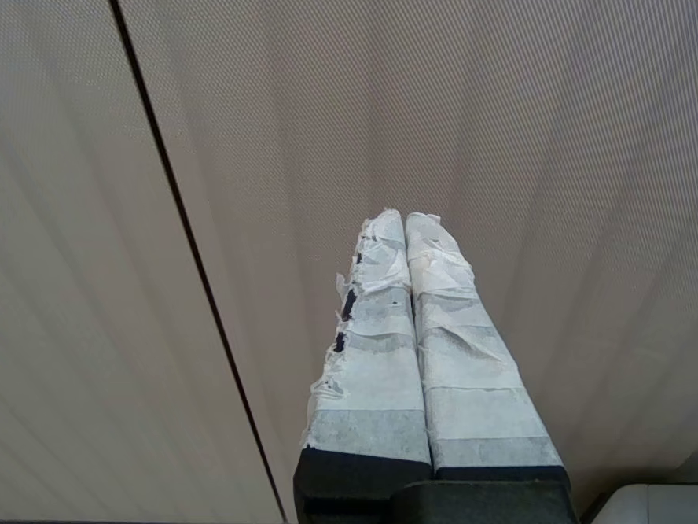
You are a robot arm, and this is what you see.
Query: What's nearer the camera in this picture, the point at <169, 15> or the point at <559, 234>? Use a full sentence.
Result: Looking at the point at <169, 15> and the point at <559, 234>, the camera sits closer to the point at <169, 15>.
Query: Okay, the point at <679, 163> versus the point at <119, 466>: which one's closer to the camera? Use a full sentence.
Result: Of the point at <679, 163> and the point at <119, 466>, nearest the camera position is the point at <679, 163>.
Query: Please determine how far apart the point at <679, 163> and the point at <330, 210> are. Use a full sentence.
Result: Measured point to point, the point at <679, 163> and the point at <330, 210> are 17.8 centimetres apart.
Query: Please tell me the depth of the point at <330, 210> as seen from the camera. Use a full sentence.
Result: Measured from the camera, the point at <330, 210> is 27.4 centimetres away.
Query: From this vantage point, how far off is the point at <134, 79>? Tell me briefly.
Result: The camera depth at the point at <134, 79> is 22.5 centimetres.
